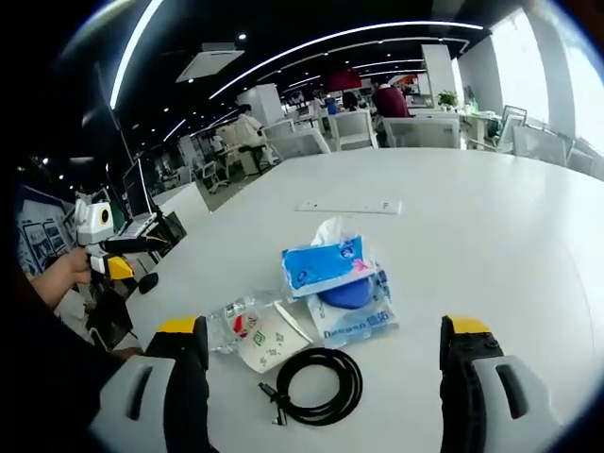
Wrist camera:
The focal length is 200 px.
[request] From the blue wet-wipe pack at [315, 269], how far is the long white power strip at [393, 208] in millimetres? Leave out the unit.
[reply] 290
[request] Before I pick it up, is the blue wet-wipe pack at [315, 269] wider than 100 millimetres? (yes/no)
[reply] No.
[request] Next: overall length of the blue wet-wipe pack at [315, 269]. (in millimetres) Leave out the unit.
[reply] 134
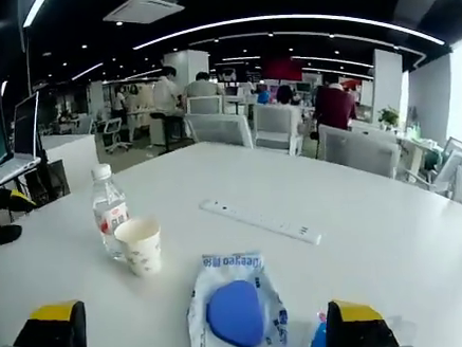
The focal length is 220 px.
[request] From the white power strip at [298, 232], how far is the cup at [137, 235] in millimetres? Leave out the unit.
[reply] 335
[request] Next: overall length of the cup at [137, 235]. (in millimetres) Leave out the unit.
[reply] 98
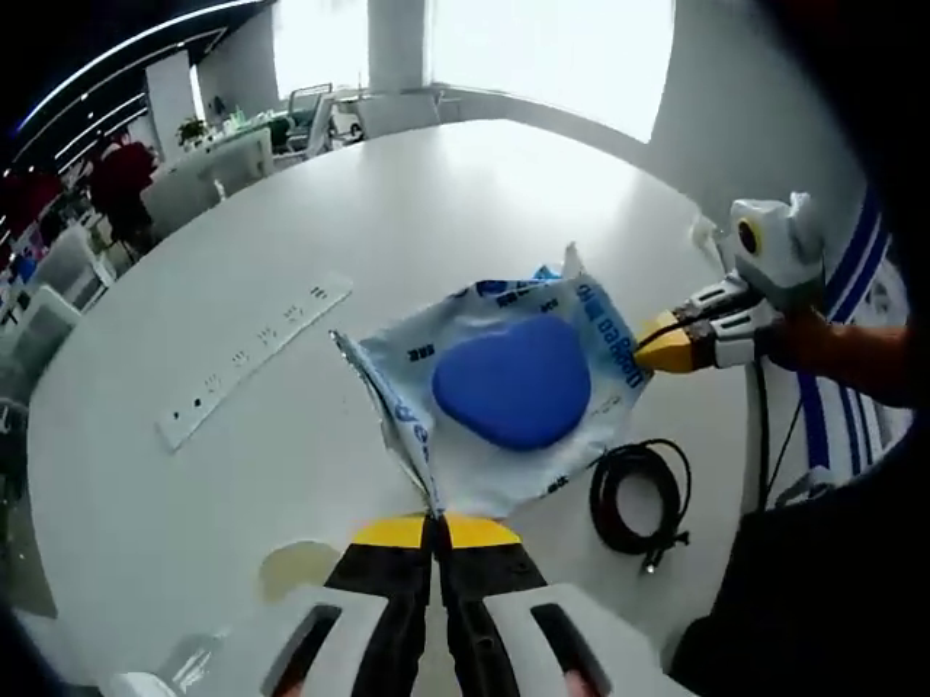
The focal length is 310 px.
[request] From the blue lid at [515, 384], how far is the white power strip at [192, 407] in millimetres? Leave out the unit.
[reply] 355
